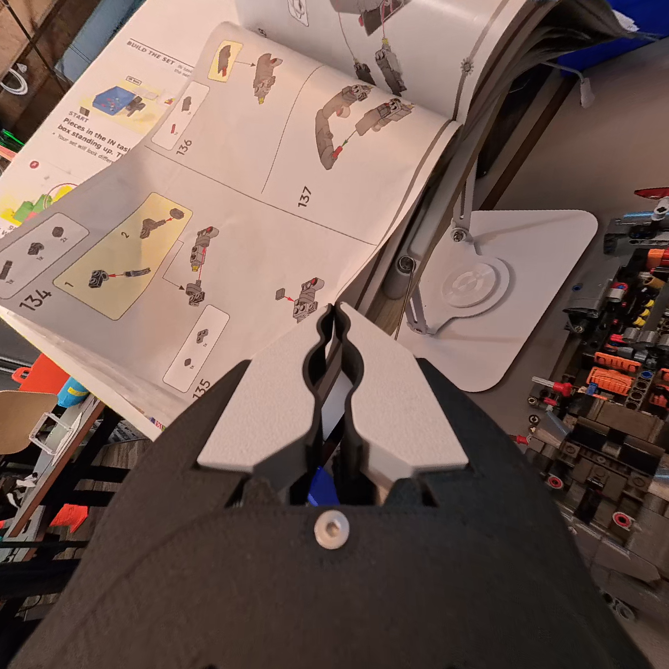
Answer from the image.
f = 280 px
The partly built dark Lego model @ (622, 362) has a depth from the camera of 0.199 meters.
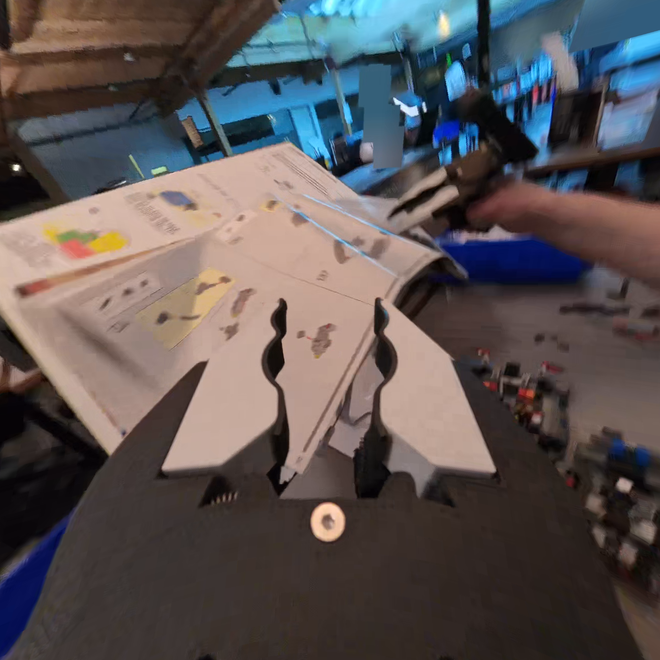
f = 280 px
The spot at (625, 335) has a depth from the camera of 0.391 meters.
